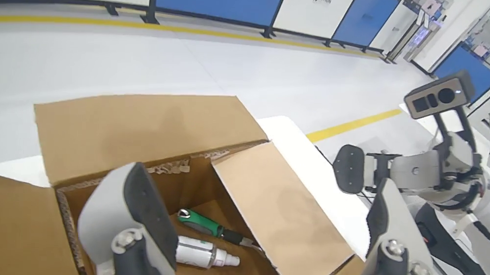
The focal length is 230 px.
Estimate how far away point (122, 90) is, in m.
1.457
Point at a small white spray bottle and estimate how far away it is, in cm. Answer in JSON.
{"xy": [200, 253], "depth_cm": 36.4}
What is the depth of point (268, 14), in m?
2.852
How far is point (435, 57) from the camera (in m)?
5.350
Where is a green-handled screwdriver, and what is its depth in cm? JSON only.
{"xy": [205, 225], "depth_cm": 41.0}
